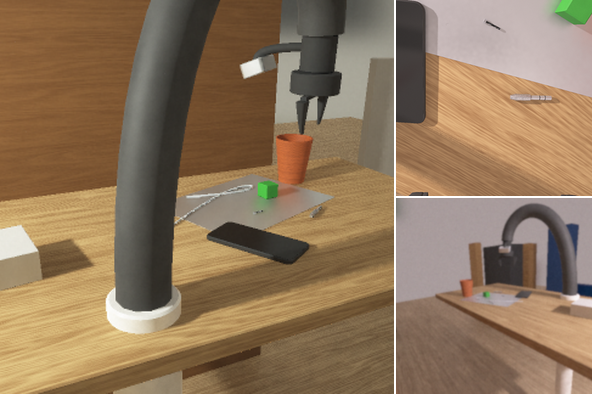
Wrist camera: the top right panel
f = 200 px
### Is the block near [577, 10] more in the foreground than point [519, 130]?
Yes.

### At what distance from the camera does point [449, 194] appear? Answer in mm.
322 mm.

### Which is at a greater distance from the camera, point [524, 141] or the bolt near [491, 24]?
Point [524, 141].

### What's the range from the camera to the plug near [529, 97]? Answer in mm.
265 mm.

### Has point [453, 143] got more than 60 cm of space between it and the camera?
No.

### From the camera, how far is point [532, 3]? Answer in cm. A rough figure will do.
23 cm.

